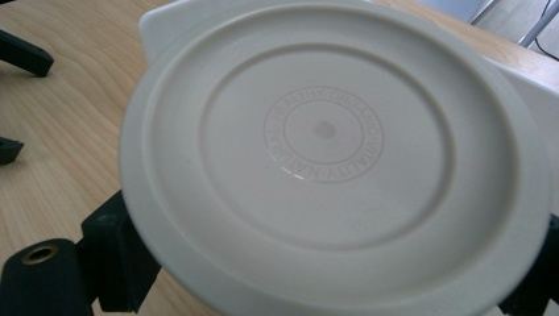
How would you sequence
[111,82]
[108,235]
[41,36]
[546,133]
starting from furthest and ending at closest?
[41,36] → [111,82] → [546,133] → [108,235]

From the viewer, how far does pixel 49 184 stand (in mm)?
195

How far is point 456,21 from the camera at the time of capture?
37.2 centimetres

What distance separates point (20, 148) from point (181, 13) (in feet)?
0.47

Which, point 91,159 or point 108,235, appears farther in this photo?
point 91,159

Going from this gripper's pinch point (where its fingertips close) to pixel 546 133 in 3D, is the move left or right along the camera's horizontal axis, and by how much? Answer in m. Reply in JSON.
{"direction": "right", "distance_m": 0.133}

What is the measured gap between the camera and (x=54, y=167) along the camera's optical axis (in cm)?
20.3

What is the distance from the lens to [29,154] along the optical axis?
0.21m

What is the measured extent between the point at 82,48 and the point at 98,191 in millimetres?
177

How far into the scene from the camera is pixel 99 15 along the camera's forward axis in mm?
320

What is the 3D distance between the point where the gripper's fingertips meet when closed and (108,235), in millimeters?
69

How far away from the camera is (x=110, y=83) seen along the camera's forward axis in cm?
25.7

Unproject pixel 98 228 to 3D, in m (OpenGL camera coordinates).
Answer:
(-0.040, -0.016, -0.063)

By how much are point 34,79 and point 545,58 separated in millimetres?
537

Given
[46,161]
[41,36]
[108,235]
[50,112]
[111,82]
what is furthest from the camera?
[41,36]

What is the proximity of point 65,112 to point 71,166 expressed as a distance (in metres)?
0.06

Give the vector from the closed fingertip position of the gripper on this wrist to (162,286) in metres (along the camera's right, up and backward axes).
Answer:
(-0.075, -0.067, -0.050)

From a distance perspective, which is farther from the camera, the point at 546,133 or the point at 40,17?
the point at 40,17

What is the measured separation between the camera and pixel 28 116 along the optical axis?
0.752 feet

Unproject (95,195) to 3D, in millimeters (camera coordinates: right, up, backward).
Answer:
(-124, -26, -192)

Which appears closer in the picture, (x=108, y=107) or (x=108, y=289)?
(x=108, y=289)

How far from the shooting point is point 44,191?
192mm

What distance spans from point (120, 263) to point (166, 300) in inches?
4.41

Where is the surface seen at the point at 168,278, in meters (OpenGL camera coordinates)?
(-0.064, -0.070, -0.165)

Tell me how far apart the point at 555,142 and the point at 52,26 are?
1.427 feet

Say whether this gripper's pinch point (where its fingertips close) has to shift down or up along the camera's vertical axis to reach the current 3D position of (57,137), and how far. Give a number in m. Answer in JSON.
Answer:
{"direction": "up", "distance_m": 0.022}

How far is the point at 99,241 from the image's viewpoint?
0.209ft
